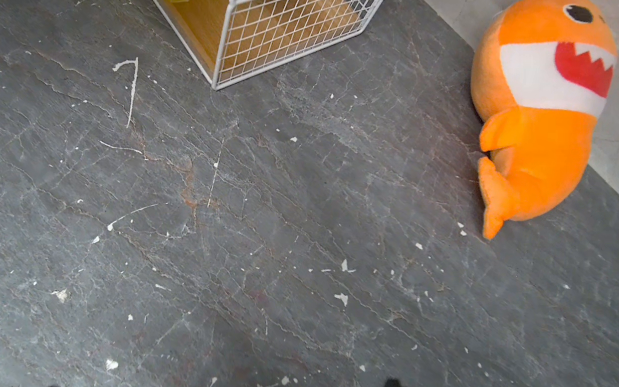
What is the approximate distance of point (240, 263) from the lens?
24.1cm

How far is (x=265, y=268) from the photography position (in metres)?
0.248

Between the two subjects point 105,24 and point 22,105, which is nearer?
point 22,105

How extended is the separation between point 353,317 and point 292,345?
0.176 ft

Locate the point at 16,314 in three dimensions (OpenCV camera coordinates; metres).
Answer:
(-0.175, 0.068, 0.167)

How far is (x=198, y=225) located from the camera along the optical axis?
23.8 centimetres

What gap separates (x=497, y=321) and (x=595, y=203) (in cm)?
20.8

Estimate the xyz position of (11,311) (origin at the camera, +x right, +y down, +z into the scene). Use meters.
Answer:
(-0.178, 0.066, 0.166)

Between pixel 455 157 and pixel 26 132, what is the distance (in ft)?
1.270

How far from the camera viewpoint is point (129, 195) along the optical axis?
8.85 inches

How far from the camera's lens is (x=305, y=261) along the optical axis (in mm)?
265

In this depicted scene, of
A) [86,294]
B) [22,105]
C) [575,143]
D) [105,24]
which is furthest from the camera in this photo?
[575,143]

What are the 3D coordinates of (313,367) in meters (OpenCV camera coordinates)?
(0.001, 0.112, 0.234)

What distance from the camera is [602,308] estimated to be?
376 millimetres

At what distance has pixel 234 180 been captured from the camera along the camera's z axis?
26.6cm

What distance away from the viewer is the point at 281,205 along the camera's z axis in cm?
27.5

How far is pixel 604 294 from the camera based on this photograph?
0.385m

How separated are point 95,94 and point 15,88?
57 millimetres

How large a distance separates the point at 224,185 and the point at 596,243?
1.254 ft

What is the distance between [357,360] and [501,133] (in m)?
0.235

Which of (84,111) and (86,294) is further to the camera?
(84,111)

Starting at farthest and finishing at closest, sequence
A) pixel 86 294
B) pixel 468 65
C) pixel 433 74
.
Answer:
pixel 468 65, pixel 433 74, pixel 86 294
